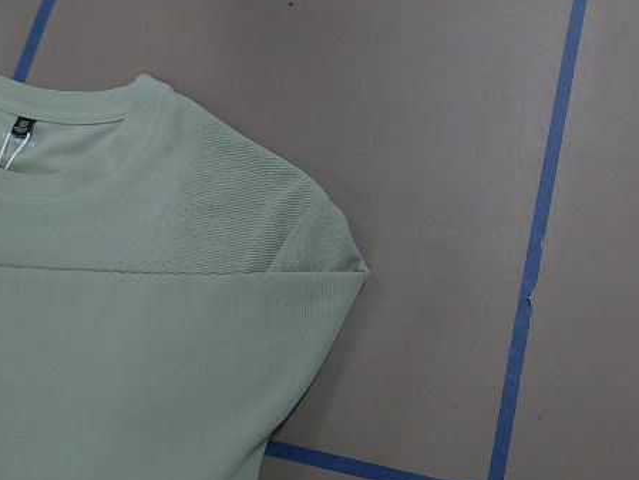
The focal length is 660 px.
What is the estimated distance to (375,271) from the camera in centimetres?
45.4

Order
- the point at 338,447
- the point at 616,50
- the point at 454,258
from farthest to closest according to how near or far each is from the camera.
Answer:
the point at 616,50 → the point at 454,258 → the point at 338,447

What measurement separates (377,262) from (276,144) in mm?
115

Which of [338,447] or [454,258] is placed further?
[454,258]

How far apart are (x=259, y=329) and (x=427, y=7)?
0.902 ft

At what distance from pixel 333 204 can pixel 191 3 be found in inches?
7.80

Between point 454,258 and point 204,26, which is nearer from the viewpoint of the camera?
point 454,258

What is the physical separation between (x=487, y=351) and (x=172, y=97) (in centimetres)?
29.2

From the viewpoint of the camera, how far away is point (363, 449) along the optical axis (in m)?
0.421

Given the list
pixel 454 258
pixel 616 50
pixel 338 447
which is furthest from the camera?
pixel 616 50

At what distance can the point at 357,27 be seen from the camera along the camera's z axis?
50.6 centimetres

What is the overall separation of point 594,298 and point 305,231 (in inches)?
8.00

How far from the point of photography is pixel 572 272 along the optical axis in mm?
442

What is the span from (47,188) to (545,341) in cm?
36.6

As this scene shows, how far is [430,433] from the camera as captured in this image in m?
0.420

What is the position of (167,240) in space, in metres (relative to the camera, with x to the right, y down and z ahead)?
(-0.107, 0.000, 0.470)

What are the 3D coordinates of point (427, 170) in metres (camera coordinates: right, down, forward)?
(0.078, -0.050, 0.471)

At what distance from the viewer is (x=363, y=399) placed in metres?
0.430

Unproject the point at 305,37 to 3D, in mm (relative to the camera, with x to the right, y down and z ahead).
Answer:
(-10, -154, 506)

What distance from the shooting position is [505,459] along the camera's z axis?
412mm

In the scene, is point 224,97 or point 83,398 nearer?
point 83,398

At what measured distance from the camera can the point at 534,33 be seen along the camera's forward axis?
493 mm

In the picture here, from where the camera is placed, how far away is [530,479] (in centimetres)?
40.8
